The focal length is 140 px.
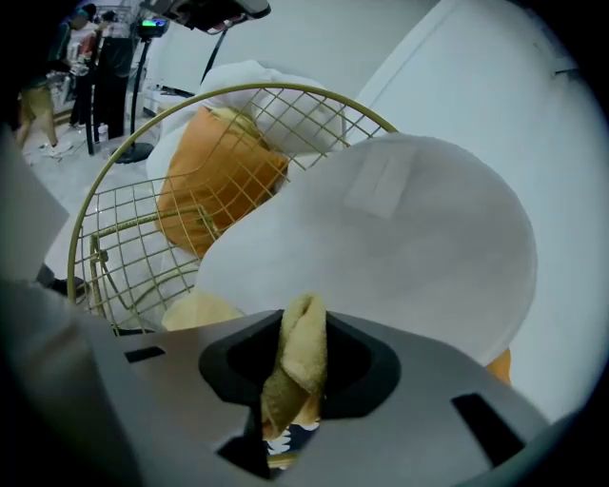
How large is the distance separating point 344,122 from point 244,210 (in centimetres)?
41.8

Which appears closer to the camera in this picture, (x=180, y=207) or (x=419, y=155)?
(x=419, y=155)

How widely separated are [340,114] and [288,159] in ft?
0.809

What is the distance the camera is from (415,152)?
0.461ft

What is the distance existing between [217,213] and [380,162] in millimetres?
489

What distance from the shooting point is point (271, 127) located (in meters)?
0.372

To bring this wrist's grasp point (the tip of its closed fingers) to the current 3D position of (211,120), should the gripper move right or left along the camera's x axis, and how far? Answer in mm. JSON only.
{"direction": "left", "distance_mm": 301}

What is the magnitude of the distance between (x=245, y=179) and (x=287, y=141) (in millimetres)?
175

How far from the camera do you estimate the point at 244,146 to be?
377 mm

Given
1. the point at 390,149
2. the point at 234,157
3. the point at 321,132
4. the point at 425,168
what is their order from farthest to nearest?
1. the point at 234,157
2. the point at 321,132
3. the point at 390,149
4. the point at 425,168

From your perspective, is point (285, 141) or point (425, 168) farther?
point (285, 141)

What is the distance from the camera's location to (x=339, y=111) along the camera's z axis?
208 millimetres

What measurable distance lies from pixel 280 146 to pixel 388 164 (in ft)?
1.232

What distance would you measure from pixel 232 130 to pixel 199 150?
12.4 cm

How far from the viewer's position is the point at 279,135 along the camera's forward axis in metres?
0.379

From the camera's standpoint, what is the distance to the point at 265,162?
40.5cm

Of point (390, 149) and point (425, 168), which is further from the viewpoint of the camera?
point (390, 149)

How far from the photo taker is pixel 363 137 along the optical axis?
0.756m

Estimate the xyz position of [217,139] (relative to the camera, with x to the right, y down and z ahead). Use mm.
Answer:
(-273, -308, 341)

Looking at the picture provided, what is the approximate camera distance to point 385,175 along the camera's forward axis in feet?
0.512

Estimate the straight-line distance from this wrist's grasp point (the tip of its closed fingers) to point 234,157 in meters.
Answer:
0.459

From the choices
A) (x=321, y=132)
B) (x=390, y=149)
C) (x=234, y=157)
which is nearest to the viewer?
(x=390, y=149)

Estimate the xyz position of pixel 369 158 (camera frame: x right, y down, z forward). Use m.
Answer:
(0.084, -0.110, 0.168)

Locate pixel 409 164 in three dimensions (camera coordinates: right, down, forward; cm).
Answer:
(12.8, -9.5, 14.4)

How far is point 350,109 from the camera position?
2.255ft

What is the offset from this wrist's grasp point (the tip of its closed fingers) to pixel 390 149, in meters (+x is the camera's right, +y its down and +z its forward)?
(0.118, -0.174, 0.050)
